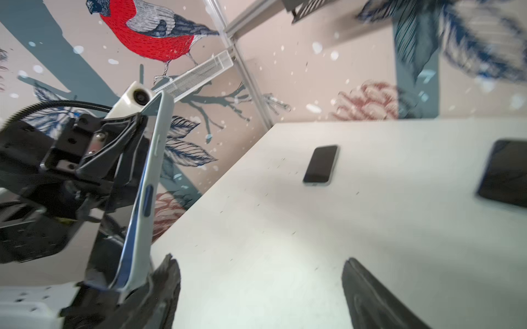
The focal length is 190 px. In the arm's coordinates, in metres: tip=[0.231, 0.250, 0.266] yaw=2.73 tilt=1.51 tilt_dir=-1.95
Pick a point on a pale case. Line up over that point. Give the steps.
Pale case: at (156, 142)
Going straight down, the gripper lands: below the picture
Gap right in the picture ~ -0.061 m
Gap up in the picture ~ 0.076 m
Picture right, in the arm's axes = (cos(yaw), sin(yaw)) = (cos(2.73), sin(2.73)) = (-0.916, 0.400)
Picture up, in the arm's axes = (-sin(yaw), cos(yaw)) = (-0.400, -0.916)
Move = gap right * picture right + gap up * picture up = -0.061 * (-0.916, 0.400) + 0.076 * (-0.400, -0.916) = (0.025, -0.094) m
Goal = tip + move = (0.231, 0.250) + (0.025, -0.094) = (0.256, 0.156) m
Length of the move = sqrt(0.025**2 + (-0.094)**2) = 0.097 m
Already lined up (within 0.02 m)? 0.097 >= 0.02, so no
